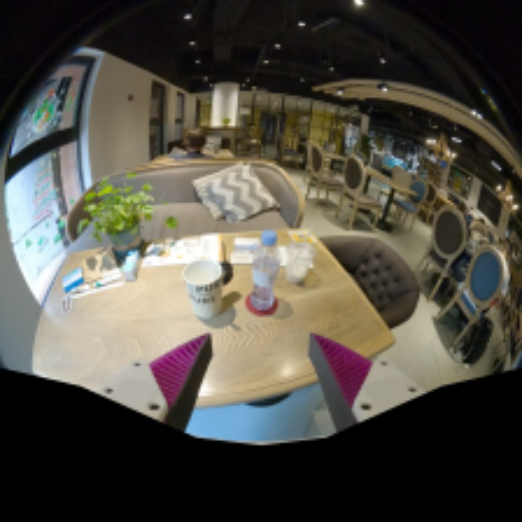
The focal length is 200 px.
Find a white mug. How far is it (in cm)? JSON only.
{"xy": [206, 299], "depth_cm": 43.9}
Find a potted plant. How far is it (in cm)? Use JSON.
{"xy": [115, 213], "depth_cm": 51.6}
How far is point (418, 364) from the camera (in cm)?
99.9
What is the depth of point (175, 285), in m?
0.569
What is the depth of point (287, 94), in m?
4.300
